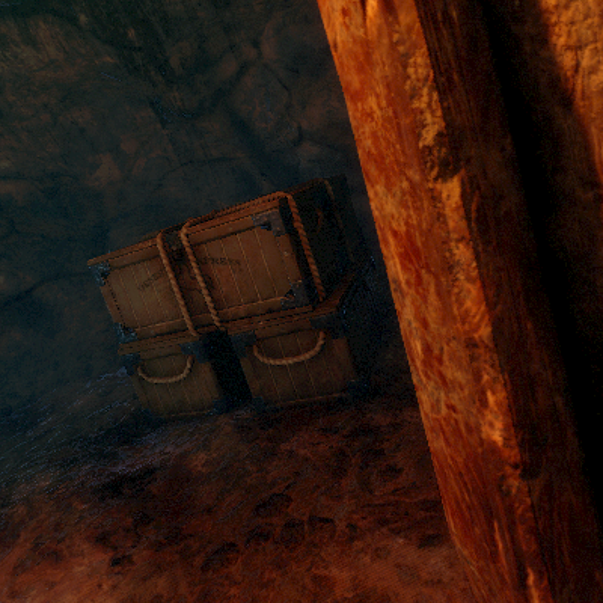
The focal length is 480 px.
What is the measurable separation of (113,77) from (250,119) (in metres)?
2.17

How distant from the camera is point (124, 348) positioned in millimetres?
4594

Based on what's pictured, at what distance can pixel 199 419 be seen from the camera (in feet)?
14.7

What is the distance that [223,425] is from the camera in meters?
4.17

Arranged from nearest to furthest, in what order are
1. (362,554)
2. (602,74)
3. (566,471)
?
(602,74), (566,471), (362,554)

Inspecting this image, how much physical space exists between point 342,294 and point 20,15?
591 centimetres

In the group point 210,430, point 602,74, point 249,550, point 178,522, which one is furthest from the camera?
point 210,430

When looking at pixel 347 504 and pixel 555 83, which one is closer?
pixel 555 83

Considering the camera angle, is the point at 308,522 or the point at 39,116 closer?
the point at 308,522

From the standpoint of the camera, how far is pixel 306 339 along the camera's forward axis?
3932mm

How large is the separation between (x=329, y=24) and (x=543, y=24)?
0.30 metres

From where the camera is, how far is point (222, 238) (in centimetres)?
385

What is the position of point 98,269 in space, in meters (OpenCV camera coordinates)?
(-1.87, -0.31, 4.37)

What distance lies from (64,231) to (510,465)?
899 centimetres

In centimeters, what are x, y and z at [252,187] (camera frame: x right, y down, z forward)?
(-87, -203, 831)

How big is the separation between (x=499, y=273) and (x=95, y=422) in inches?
220

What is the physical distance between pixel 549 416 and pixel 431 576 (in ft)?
6.04

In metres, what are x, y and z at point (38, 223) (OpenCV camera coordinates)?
(-4.55, -1.36, 8.11)

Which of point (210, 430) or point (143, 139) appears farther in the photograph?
point (143, 139)

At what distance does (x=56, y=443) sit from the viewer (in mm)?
5165

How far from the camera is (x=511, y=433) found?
2.28 ft

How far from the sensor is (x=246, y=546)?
277 centimetres

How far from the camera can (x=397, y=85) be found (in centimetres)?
61
